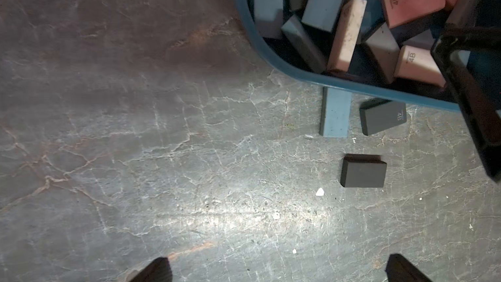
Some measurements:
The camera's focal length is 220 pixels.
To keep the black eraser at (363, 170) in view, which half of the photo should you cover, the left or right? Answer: left
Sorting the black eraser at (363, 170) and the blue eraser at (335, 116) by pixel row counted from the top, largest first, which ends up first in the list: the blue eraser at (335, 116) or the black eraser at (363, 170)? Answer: the black eraser
